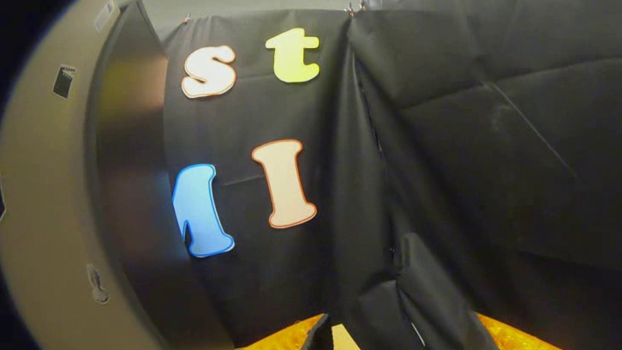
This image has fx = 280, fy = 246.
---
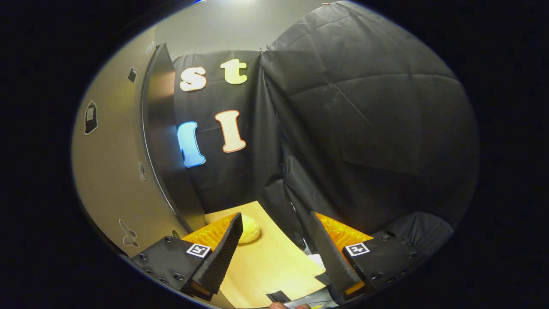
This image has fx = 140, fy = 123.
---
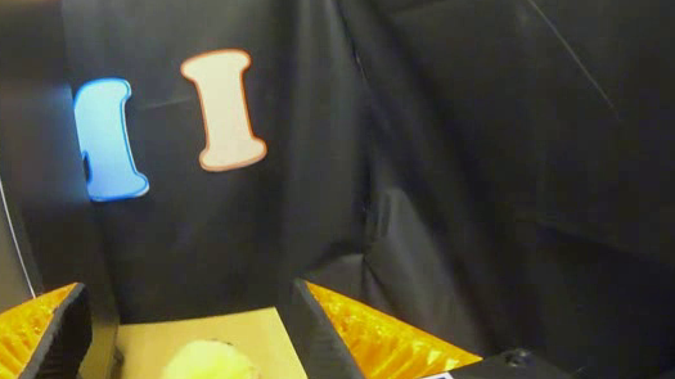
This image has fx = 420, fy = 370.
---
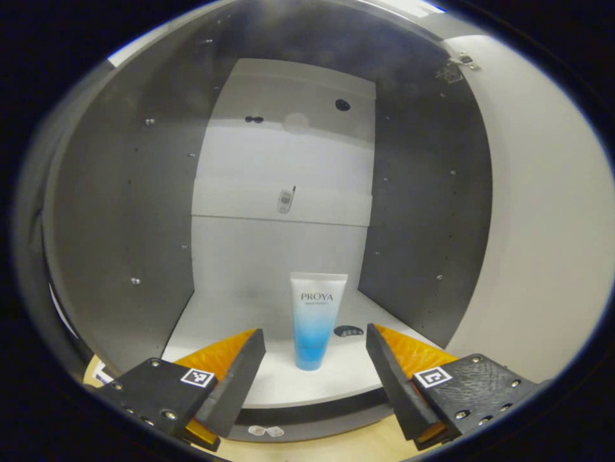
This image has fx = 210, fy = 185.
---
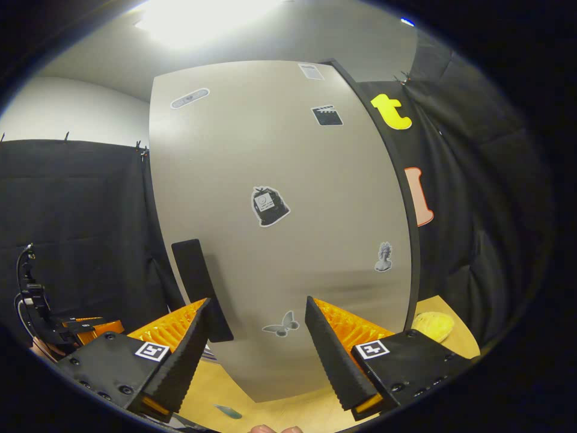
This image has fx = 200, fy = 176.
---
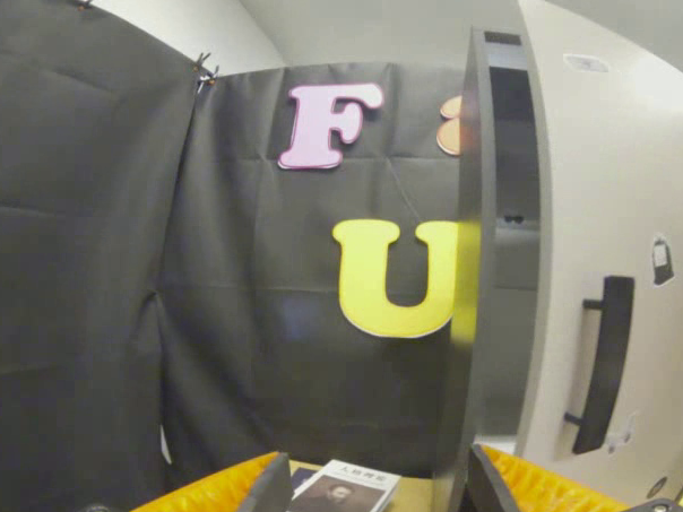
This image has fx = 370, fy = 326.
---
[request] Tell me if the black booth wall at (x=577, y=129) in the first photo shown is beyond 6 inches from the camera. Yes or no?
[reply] Yes.
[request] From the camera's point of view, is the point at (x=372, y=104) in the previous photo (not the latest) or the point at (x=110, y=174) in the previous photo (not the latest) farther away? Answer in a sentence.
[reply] Seen from the camera, of the point at (x=110, y=174) in the previous photo (not the latest) and the point at (x=372, y=104) in the previous photo (not the latest) the further one is the point at (x=372, y=104) in the previous photo (not the latest).
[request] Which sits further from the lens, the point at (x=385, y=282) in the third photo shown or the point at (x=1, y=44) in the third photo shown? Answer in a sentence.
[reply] Checking the point at (x=1, y=44) in the third photo shown against the point at (x=385, y=282) in the third photo shown, the farther from the camera turns out to be the point at (x=385, y=282) in the third photo shown.
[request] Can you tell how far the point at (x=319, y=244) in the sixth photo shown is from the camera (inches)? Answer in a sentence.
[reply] The point at (x=319, y=244) in the sixth photo shown lies at roughly 37.1 inches from the camera.
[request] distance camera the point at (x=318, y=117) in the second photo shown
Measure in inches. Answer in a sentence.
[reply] The estimated depth of the point at (x=318, y=117) in the second photo shown from the camera is 22.4 inches.
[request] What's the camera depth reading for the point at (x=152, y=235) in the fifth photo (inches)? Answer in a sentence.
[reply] Relative to the camera, the point at (x=152, y=235) in the fifth photo sits at a depth of 23.8 inches.
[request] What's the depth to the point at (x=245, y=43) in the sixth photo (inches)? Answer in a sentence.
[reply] The point at (x=245, y=43) in the sixth photo lies at roughly 72.3 inches from the camera.
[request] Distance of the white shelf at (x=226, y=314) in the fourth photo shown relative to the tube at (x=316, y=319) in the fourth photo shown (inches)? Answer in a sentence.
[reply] The actual distance between the tube at (x=316, y=319) in the fourth photo shown and the white shelf at (x=226, y=314) in the fourth photo shown is close to 7.8 inches.
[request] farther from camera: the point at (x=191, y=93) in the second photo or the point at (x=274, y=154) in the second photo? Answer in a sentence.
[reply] Comparing the point at (x=191, y=93) in the second photo with the point at (x=274, y=154) in the second photo, the object at greater depth is the point at (x=274, y=154) in the second photo.
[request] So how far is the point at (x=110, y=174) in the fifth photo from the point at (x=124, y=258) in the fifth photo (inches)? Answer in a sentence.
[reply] Measured in 3D, the distance from the point at (x=110, y=174) in the fifth photo to the point at (x=124, y=258) in the fifth photo is 18.7 inches.
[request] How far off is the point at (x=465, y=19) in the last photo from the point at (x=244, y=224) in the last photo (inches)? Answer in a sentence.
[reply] The distance of the point at (x=244, y=224) in the last photo from the point at (x=465, y=19) in the last photo is about 78.4 inches.
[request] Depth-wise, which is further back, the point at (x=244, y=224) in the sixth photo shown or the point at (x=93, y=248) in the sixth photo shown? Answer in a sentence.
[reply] Between the point at (x=244, y=224) in the sixth photo shown and the point at (x=93, y=248) in the sixth photo shown, the greater distance from the camera belongs to the point at (x=244, y=224) in the sixth photo shown.
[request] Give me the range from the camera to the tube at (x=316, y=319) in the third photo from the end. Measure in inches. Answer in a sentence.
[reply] The camera is separated from the tube at (x=316, y=319) in the third photo from the end by 7.1 inches.
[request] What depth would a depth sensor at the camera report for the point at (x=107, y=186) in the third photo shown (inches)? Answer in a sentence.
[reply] From the lens, the point at (x=107, y=186) in the third photo shown is about 29.5 inches away.
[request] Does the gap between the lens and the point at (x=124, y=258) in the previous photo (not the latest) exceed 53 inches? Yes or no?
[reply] No.
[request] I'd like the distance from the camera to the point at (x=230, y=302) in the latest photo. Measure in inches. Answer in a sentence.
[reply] The camera's distance to the point at (x=230, y=302) in the latest photo comes out to 37.0 inches.
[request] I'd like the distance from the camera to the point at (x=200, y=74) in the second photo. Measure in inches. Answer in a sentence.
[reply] Along the camera's viewing axis, the point at (x=200, y=74) in the second photo is 25.4 inches out.
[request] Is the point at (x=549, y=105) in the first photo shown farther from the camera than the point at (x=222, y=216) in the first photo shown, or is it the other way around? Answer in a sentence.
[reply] Seen from the camera, of the point at (x=549, y=105) in the first photo shown and the point at (x=222, y=216) in the first photo shown the further one is the point at (x=222, y=216) in the first photo shown.
